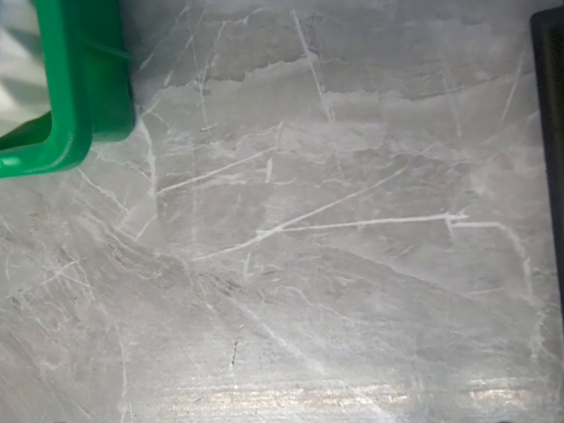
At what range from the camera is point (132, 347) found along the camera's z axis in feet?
0.81

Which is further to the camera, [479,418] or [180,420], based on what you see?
[180,420]

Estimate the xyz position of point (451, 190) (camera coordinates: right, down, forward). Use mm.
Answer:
(76, -9, 188)

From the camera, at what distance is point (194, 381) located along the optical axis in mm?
238

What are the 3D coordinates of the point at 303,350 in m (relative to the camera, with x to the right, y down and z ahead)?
(0.011, 0.067, 0.217)

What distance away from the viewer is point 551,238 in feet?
0.59

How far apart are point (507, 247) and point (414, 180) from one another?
1.90 inches

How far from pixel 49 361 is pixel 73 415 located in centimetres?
3.6

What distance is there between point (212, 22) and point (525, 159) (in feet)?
0.52

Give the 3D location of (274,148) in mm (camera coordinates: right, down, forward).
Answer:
(-4, -29, 208)

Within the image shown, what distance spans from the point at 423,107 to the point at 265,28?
83mm

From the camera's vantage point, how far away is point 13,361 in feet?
0.90

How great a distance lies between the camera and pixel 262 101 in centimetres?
20.7

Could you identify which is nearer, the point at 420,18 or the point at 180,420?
the point at 420,18

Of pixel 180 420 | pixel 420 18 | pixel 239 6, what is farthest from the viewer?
pixel 180 420

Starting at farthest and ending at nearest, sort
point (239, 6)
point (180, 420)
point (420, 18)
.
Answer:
point (180, 420), point (239, 6), point (420, 18)

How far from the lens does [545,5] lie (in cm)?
17.0

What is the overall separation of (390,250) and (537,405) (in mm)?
92

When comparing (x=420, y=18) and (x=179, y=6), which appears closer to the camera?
(x=420, y=18)

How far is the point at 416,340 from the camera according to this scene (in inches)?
7.90

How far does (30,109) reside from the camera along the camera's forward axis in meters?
0.18

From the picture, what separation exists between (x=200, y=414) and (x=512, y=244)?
184 millimetres

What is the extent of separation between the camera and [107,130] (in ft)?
0.67
